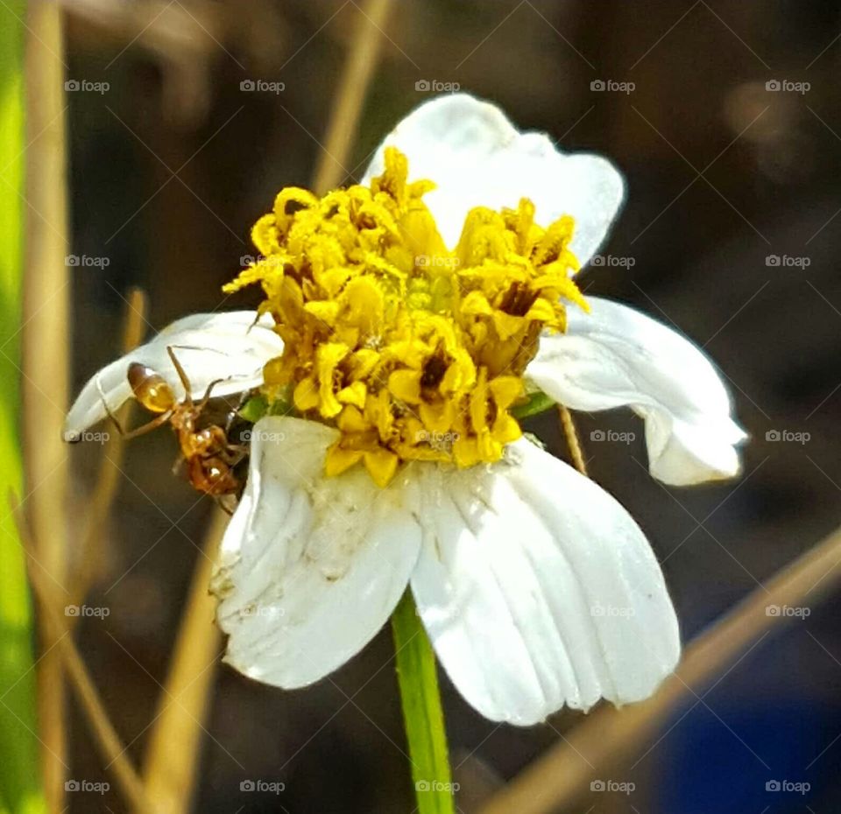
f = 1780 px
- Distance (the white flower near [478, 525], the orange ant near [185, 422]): 0.011 m.
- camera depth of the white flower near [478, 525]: 0.056 m.
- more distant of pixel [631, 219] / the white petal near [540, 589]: Pixel [631, 219].
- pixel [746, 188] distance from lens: 0.079 m.
